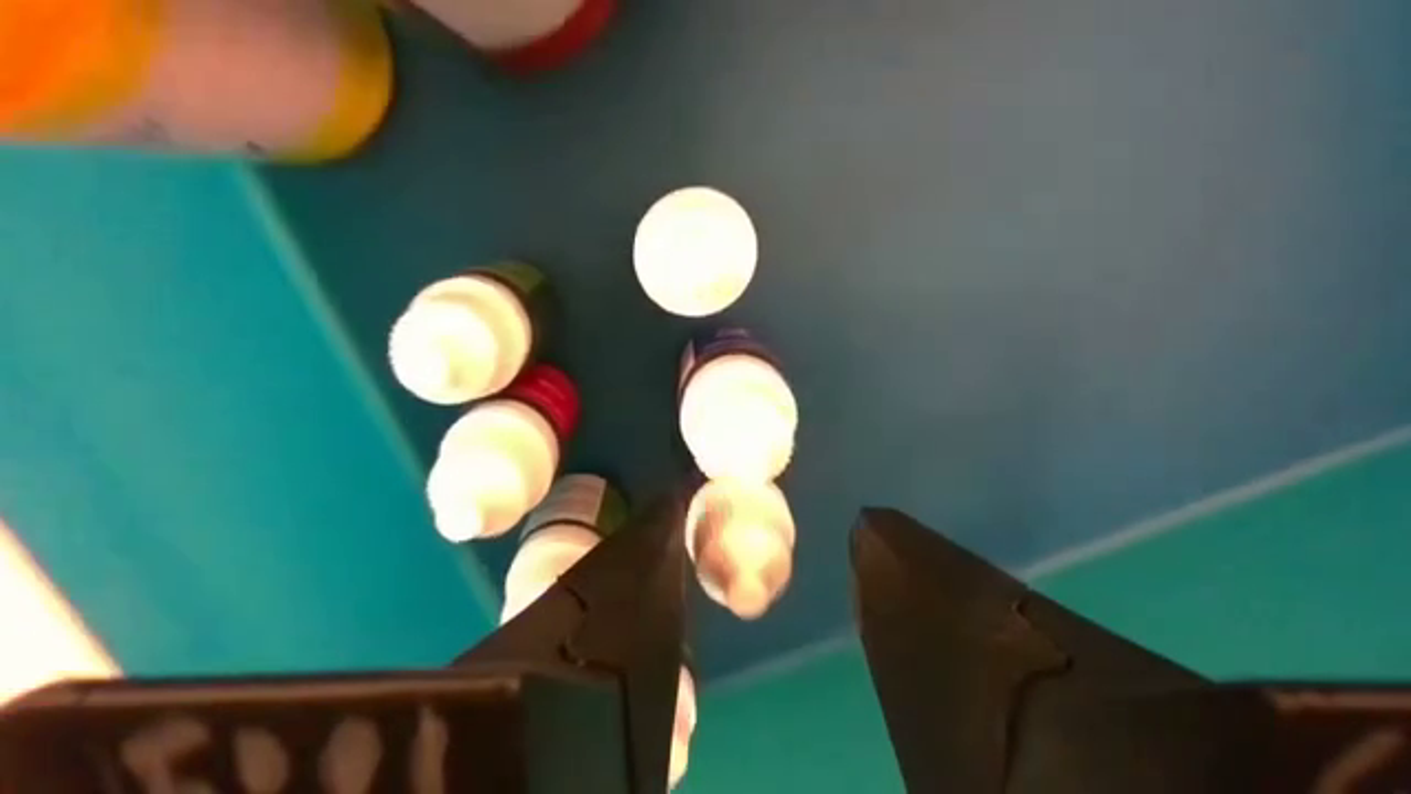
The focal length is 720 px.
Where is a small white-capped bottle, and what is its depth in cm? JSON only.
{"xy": [497, 459], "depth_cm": 10.2}
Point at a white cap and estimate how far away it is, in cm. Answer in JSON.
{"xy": [697, 243], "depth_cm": 9.3}
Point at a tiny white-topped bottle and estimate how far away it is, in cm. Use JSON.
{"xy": [737, 395], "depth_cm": 10.4}
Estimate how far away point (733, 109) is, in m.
0.126
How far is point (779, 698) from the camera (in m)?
0.160
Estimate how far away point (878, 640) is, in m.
0.090
